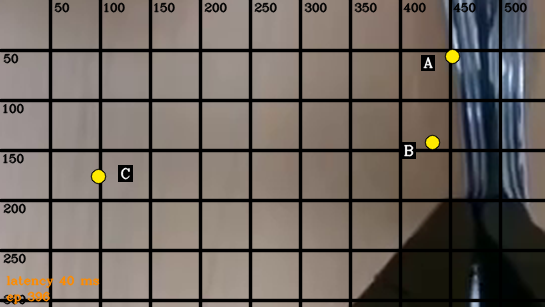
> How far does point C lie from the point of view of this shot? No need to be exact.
113 mm
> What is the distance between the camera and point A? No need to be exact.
98 mm
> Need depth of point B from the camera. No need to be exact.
102 mm
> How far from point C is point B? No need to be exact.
55 mm
